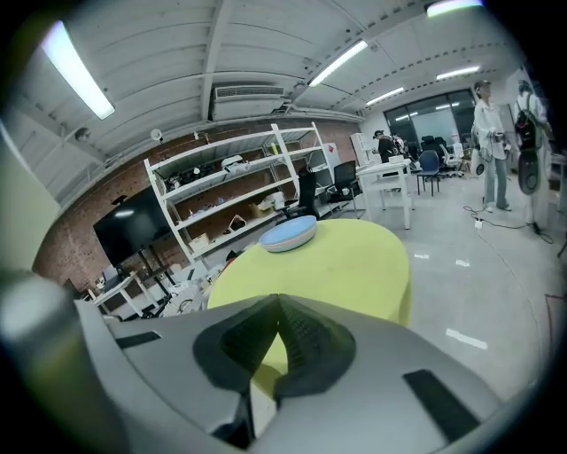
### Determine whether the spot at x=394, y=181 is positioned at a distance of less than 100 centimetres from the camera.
nope

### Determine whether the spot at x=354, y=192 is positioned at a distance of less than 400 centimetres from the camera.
yep

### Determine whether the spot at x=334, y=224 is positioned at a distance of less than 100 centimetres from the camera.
yep

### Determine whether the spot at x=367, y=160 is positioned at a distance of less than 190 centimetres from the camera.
nope

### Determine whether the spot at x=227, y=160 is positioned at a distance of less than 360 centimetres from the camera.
yep

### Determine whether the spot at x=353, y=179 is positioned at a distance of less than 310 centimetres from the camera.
yep

